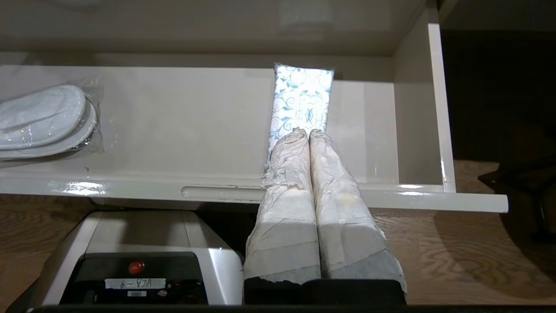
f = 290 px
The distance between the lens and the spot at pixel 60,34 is 53cm.
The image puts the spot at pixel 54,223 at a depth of 92cm.
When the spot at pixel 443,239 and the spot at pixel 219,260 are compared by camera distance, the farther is the spot at pixel 443,239.
